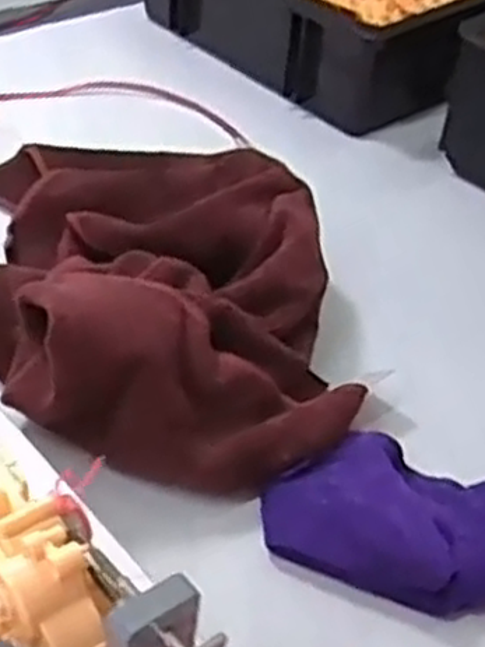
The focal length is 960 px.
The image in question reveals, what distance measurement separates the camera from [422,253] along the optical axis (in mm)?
685

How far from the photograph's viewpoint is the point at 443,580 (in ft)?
1.476

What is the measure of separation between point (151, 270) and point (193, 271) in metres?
0.035

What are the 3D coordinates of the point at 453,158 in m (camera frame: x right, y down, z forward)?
(0.162, -0.124, 0.781)

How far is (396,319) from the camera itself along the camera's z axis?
25.08 inches

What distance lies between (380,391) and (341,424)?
0.070 metres

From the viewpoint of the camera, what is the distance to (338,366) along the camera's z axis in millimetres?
622

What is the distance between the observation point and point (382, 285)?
26.28 inches

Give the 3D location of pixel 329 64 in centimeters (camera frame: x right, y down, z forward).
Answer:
(6.9, -20.7, 82.8)

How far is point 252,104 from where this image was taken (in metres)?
0.867

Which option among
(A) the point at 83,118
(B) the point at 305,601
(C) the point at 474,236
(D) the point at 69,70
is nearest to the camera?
(B) the point at 305,601

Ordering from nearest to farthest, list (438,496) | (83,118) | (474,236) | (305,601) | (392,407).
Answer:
1. (305,601)
2. (438,496)
3. (392,407)
4. (474,236)
5. (83,118)

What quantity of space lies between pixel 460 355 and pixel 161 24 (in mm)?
492

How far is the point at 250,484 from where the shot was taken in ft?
1.625

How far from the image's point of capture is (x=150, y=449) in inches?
18.40

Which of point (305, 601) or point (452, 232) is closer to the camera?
point (305, 601)

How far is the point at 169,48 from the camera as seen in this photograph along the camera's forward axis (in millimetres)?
918

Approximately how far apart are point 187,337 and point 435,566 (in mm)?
170

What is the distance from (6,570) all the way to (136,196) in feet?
1.352

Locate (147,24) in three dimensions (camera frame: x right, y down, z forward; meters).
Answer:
(-0.089, -0.273, 0.937)

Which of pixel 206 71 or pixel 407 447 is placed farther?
pixel 206 71

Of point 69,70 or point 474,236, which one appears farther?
point 69,70

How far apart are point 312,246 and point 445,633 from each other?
0.781 feet
